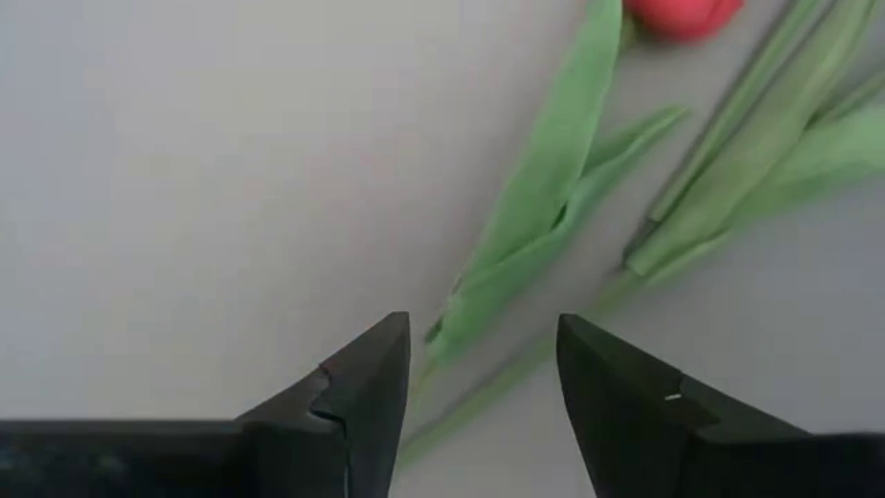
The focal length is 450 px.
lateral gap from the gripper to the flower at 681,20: Right by 5 centimetres.
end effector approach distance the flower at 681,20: 3 centimetres.
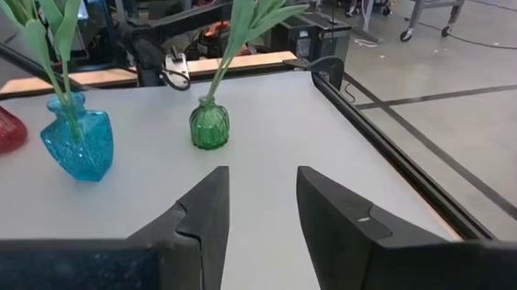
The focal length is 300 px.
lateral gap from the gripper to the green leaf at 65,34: Left by 18 centimetres.
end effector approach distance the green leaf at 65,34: 21 centimetres.
